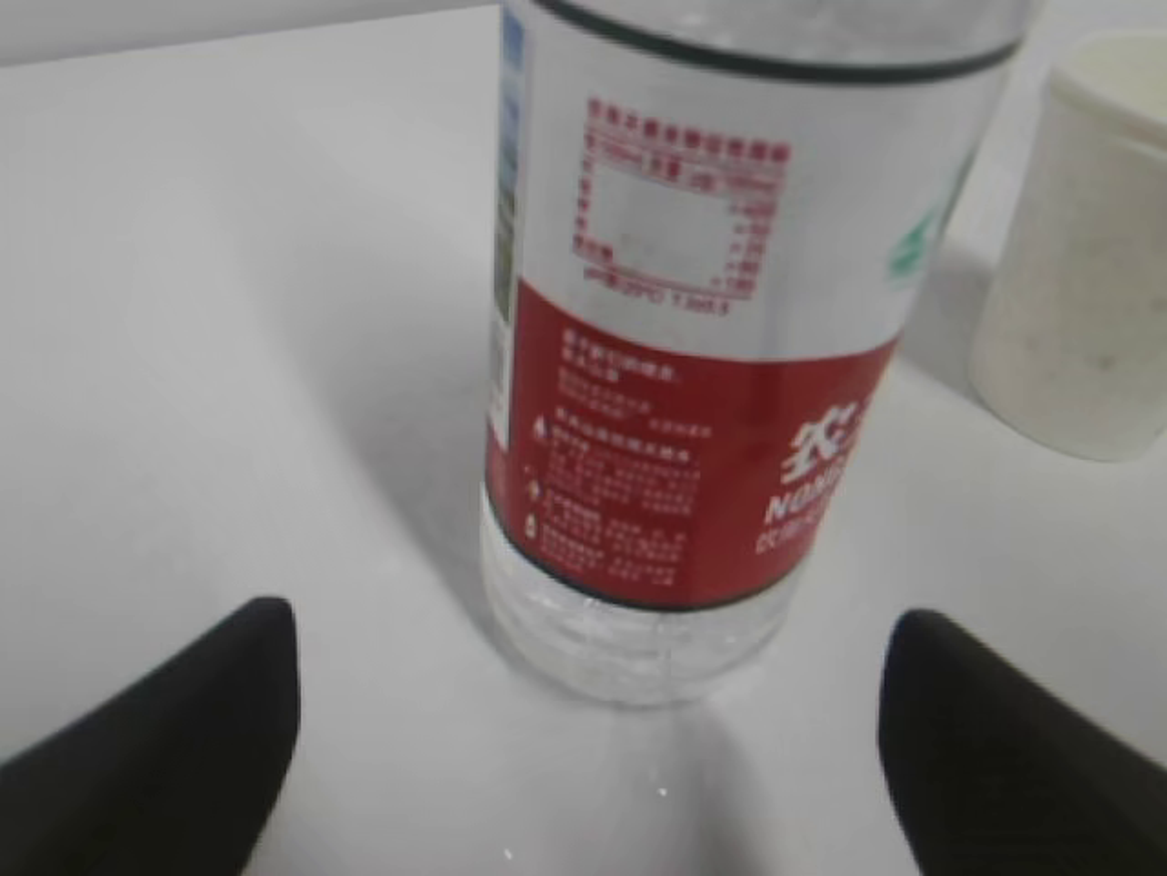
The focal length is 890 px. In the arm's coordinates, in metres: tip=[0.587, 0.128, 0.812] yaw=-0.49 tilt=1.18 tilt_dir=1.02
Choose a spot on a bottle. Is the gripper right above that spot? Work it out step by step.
Bottle: pixel (732, 174)
Where the gripper would land: (561, 790)
Gap right in the picture ≈ 0.002 m
Gap up in the picture ≈ 0.019 m
Picture right, in the arm's axes = (cos(yaw), sin(yaw)) = (cos(-0.49), sin(-0.49)) = (0.882, -0.471)
Picture up, in the arm's axes = (-sin(yaw), cos(yaw)) = (0.471, 0.882)
Move = gap right × picture right + gap up × picture up = 0.002 × (0.882, -0.471) + 0.019 × (0.471, 0.882) = (0.011, 0.016) m
Goal = tip + move = (0.587, 0.128) + (0.011, 0.016) = (0.598, 0.144) m
Length of the move = √(0.011² + 0.016²) = 0.019 m
Lined up (within 0.02 m)? 0.019 < 0.02, so yes
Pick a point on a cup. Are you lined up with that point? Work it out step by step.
Cup: pixel (1071, 336)
Where the gripper would land: (561, 790)
Gap right in the picture ≈ 0.105 m
Gap up in the picture ≈ 0.094 m
Picture right, in the arm's axes = (cos(yaw), sin(yaw)) = (cos(-0.49), sin(-0.49)) = (0.882, -0.471)
Picture up, in the arm's axes = (-sin(yaw), cos(yaw)) = (0.471, 0.882)
Move = gap right × picture right + gap up × picture up = 0.105 × (0.882, -0.471) + 0.094 × (0.471, 0.882) = (0.137, 0.033) m
Goal = tip + move = (0.587, 0.128) + (0.137, 0.033) = (0.724, 0.161) m
Length of the move = √(0.137² + 0.033²) = 0.141 m
Lined up (within 0.02 m)? 0.141 ≥ 0.02, so no
